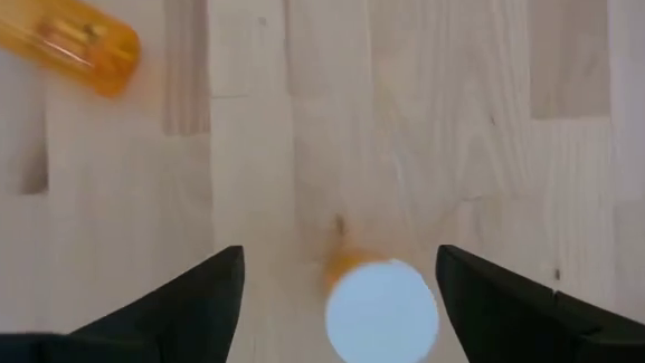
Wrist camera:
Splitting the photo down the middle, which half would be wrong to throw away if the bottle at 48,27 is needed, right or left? left
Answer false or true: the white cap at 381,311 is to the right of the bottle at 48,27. true
